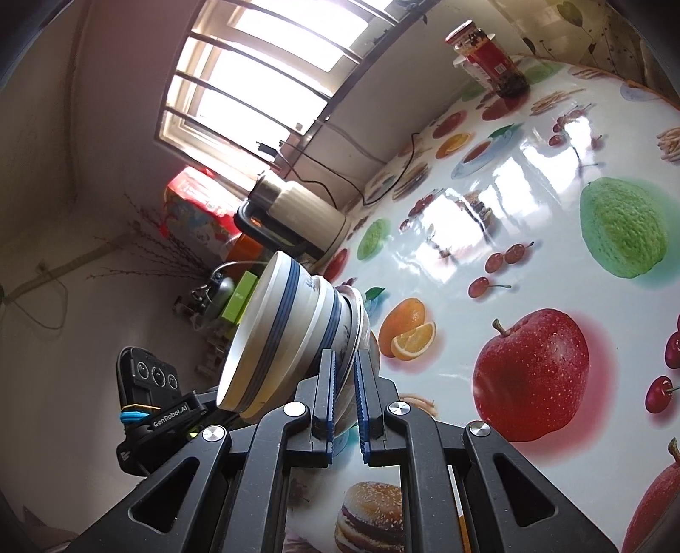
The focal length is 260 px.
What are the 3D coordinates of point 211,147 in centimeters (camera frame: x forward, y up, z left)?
(78.6, 52.7, 47.9)

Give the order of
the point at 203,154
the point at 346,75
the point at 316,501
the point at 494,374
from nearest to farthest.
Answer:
the point at 494,374, the point at 316,501, the point at 346,75, the point at 203,154

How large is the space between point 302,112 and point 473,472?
782 mm

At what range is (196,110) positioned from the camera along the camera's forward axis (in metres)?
0.637

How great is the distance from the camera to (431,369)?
19.6 cm

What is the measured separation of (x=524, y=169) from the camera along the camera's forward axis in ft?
0.643

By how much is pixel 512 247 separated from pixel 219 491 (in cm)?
23.5

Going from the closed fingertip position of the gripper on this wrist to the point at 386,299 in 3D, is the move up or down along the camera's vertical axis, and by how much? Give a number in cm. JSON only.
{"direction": "up", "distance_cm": 2.4}

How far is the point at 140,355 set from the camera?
202 mm

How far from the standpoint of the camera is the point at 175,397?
229mm

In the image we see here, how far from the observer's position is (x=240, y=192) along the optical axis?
2.700 ft

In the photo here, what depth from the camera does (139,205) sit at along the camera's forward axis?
89.6 cm

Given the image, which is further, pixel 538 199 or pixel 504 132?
pixel 504 132

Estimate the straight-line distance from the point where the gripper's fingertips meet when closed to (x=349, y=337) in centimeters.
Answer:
1.5

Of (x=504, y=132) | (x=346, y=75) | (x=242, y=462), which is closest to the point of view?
(x=242, y=462)

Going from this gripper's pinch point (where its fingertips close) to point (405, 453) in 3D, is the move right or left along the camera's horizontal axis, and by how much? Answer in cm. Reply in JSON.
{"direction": "right", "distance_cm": 1.8}

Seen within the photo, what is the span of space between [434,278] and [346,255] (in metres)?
0.278

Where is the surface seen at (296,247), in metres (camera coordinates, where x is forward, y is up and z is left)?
(0.548, 0.088, 0.092)

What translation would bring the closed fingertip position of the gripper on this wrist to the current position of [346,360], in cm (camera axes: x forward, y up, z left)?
(0.5, -0.1, -0.3)

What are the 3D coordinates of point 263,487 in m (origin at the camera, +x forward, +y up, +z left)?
(0.045, -0.045, 0.017)

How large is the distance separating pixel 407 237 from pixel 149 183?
105.5 cm

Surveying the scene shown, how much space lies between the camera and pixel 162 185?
80.9 centimetres

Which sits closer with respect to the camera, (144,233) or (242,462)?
(242,462)

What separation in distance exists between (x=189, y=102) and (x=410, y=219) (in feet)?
2.794

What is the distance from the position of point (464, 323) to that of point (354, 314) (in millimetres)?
104

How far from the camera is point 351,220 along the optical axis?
2.021 ft

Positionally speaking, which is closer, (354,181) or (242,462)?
(242,462)
